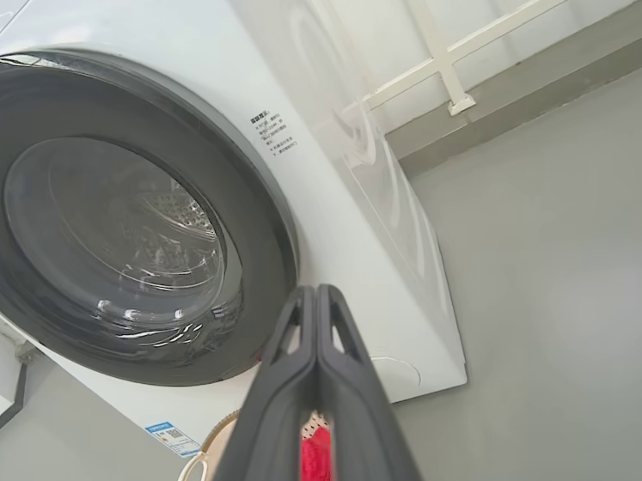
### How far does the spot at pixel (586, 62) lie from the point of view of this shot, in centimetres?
Looks like 104.4 cm.

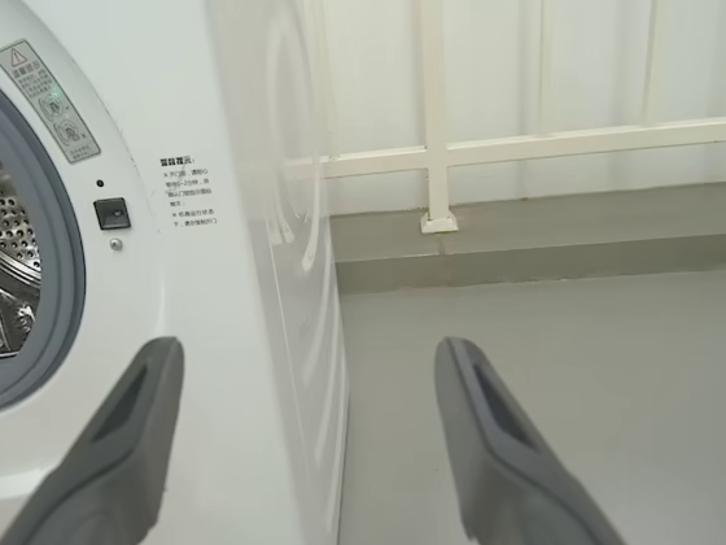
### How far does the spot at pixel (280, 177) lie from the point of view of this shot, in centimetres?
Looks like 50.6 cm.

